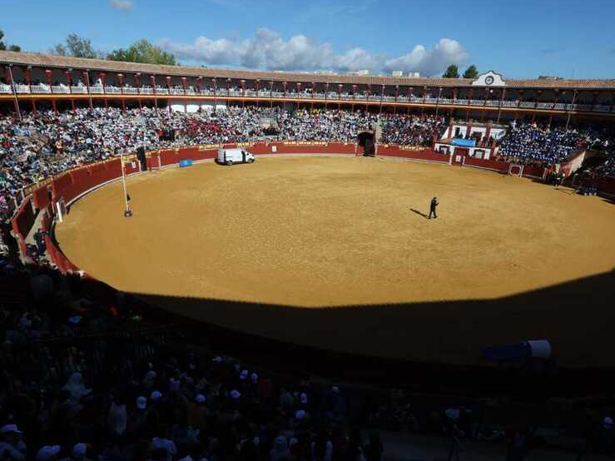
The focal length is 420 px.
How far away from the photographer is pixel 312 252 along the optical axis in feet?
66.3

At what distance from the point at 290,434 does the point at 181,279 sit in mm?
11496

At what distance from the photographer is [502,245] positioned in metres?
22.0

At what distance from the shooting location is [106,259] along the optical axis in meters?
18.9

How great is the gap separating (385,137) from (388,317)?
46938 mm

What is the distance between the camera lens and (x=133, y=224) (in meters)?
23.8

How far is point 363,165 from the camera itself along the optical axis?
47.3 meters

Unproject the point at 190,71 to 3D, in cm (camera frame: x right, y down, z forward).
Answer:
(-1587, -2151, 5781)

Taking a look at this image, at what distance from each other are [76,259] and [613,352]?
21.1 meters

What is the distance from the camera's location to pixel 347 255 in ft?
65.3

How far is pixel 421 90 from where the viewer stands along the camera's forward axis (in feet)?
213

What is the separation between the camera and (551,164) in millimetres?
43146

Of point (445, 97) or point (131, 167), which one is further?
point (445, 97)

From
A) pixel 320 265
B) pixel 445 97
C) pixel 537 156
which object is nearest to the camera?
pixel 320 265

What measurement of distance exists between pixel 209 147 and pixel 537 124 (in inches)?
1606

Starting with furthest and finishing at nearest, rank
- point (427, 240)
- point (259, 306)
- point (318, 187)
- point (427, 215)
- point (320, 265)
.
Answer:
point (318, 187)
point (427, 215)
point (427, 240)
point (320, 265)
point (259, 306)

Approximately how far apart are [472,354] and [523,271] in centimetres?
774

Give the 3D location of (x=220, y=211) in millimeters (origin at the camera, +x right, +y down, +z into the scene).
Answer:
(-5550, -1171, 26744)

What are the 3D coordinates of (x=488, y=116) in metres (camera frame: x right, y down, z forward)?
(25.12, -15.79, 58.68)

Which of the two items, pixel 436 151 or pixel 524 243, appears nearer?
pixel 524 243

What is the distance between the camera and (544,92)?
55.8 meters

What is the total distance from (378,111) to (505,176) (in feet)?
90.5

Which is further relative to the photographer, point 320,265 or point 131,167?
point 131,167
